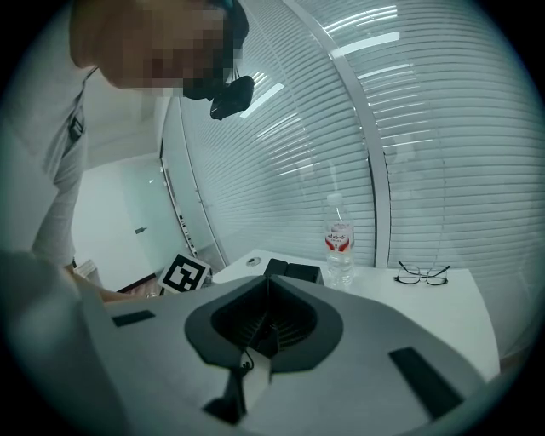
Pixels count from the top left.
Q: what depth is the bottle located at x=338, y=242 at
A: 252mm
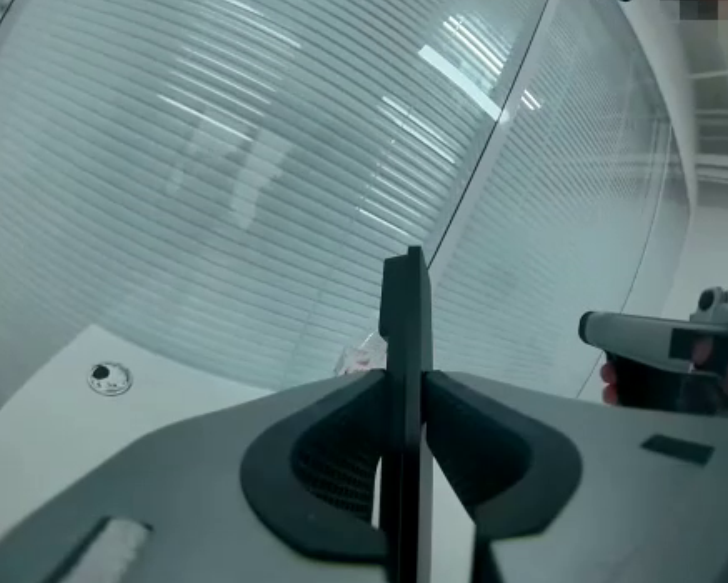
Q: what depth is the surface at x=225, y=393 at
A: 411mm
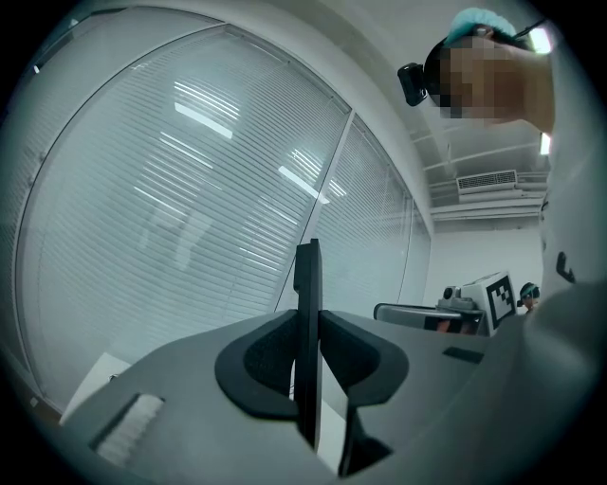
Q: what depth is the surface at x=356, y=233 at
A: 725mm
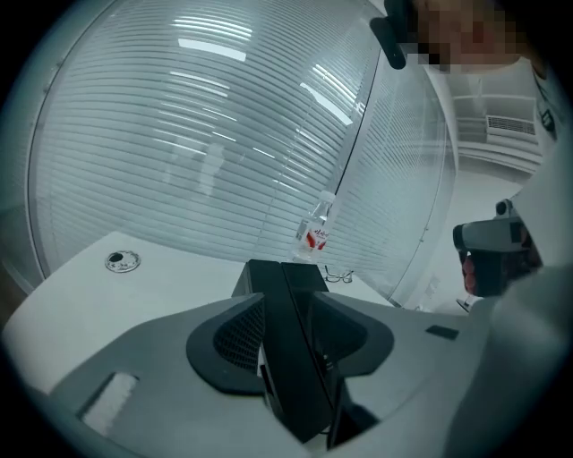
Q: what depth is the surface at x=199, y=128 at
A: 215mm
